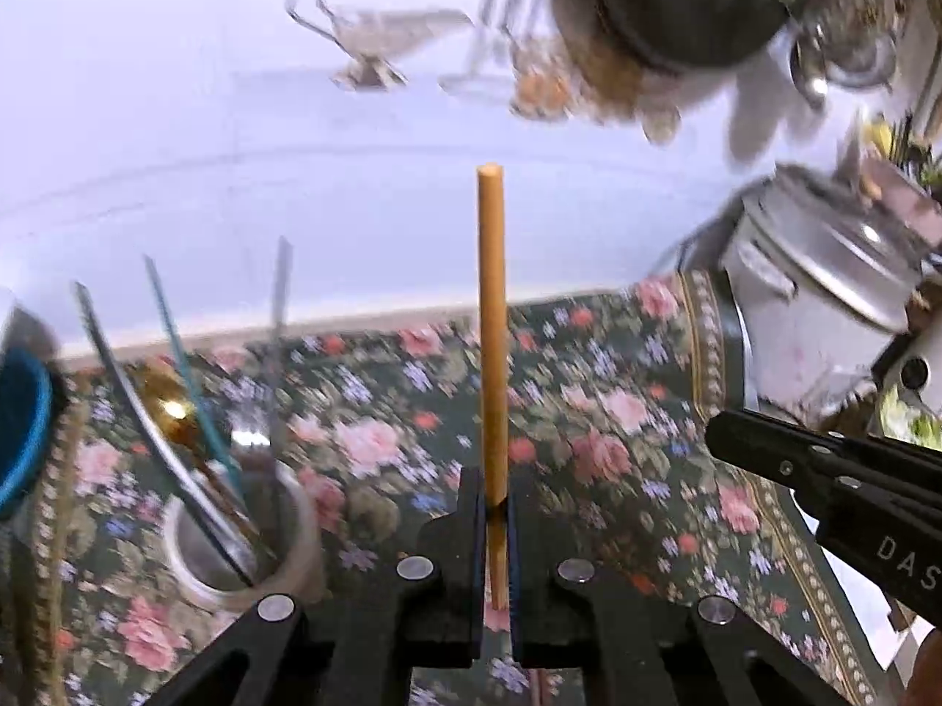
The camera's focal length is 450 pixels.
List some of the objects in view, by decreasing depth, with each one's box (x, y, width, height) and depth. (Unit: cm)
1. metal ladle: [790, 35, 39, 76], 30.0 cm
2. teal utensil: [144, 256, 100, 251], 21.6 cm
3. gold spoon: [136, 367, 141, 196], 20.3 cm
4. white ceramic cup: [161, 461, 164, 152], 18.6 cm

